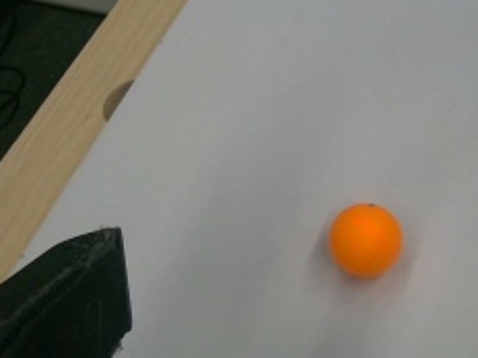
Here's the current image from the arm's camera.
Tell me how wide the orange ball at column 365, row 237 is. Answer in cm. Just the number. 4.0
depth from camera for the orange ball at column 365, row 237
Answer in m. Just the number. 0.236
